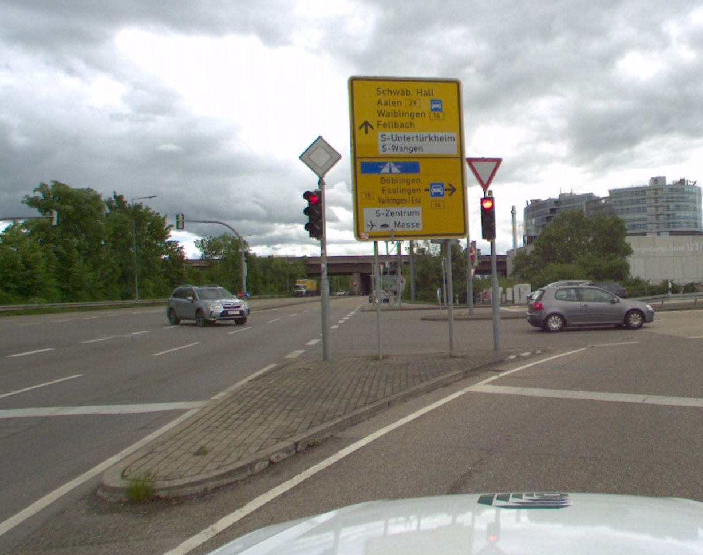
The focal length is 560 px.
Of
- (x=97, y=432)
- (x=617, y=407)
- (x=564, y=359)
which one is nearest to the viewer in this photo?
(x=617, y=407)

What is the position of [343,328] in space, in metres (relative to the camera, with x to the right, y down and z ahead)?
(-0.09, 1.92, 22.54)

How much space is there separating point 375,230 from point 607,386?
18.5 feet

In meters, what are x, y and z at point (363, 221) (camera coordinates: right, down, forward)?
(0.32, -1.11, 11.36)

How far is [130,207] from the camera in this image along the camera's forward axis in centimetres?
6478

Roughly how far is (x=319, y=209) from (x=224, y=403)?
4.88 m

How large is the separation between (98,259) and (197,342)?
41849 mm

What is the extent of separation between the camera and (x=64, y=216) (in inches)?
2101

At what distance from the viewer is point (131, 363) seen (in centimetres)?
1354

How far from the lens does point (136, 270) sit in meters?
65.7

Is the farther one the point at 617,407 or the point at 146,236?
the point at 146,236

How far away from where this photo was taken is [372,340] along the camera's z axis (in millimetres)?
16876

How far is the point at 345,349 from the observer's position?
14.8m

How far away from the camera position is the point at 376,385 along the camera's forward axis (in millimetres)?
7999

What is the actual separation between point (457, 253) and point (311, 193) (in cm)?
4688

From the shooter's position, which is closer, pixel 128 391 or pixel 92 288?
pixel 128 391

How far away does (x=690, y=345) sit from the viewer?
11.2 meters

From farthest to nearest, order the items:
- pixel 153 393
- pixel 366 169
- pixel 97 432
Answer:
pixel 366 169, pixel 153 393, pixel 97 432

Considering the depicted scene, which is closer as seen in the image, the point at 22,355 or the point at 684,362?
the point at 684,362

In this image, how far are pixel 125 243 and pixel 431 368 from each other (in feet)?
198

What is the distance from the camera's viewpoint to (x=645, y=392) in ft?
22.0

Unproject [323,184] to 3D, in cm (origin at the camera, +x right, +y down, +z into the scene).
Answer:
(-42, -182, 1161)

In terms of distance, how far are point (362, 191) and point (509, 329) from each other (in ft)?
29.9
